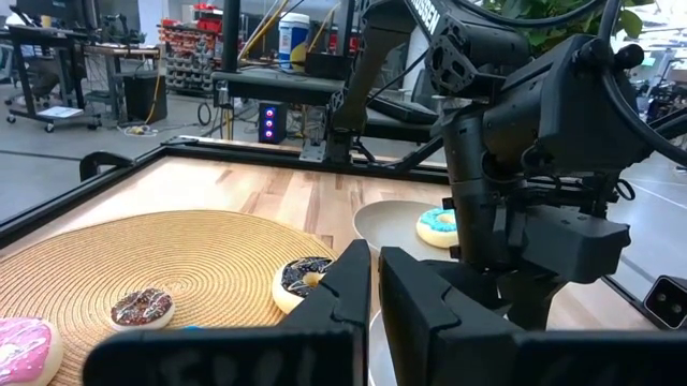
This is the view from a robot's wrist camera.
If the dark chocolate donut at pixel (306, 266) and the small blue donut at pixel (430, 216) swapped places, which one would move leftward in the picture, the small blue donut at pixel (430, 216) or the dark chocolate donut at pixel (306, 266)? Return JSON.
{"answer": "the small blue donut"}
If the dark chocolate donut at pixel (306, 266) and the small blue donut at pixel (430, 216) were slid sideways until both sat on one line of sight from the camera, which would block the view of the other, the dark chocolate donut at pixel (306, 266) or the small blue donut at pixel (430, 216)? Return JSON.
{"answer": "the dark chocolate donut"}
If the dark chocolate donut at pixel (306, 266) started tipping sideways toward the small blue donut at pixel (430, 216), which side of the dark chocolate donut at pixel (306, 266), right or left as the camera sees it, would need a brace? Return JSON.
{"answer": "right"}
